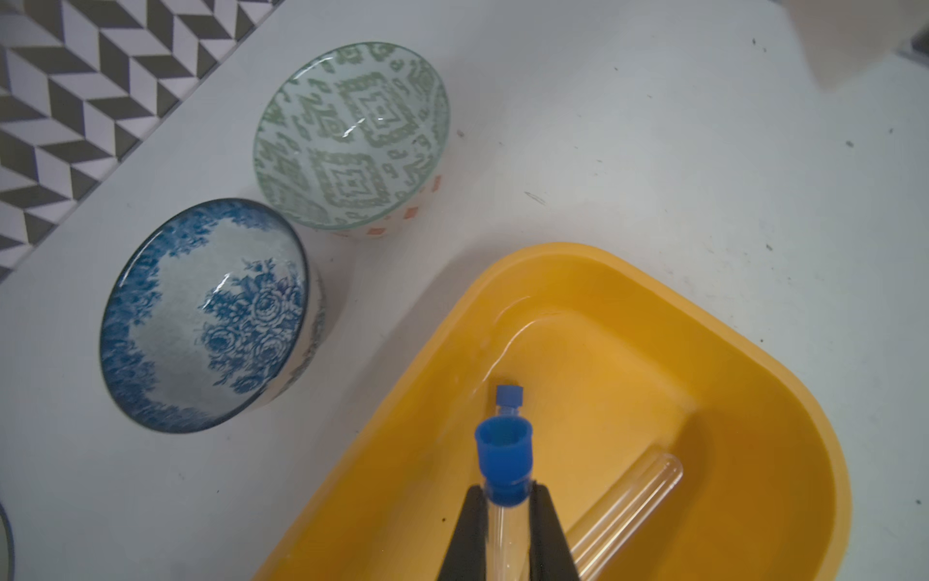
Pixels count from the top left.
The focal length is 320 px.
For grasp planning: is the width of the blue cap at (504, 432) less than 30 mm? yes
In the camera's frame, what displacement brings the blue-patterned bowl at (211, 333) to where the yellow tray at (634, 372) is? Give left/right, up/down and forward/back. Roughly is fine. right by 255 mm, down by 18 mm, back by 22 mm
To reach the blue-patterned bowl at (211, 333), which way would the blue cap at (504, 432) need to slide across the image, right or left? left
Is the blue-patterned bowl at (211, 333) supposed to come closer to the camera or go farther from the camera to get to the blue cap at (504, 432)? closer
